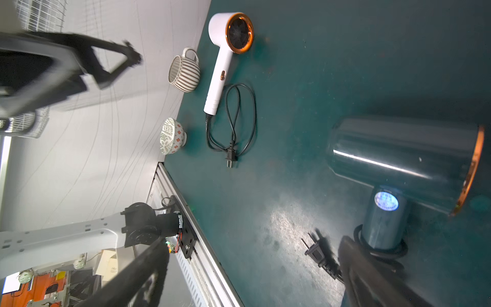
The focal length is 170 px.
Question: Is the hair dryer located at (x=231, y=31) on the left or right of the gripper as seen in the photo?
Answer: left

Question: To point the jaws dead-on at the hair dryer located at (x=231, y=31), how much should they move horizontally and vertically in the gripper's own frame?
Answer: left 2.1 in and up 5.5 in

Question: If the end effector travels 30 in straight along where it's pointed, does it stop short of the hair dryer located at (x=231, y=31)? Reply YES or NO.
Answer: NO

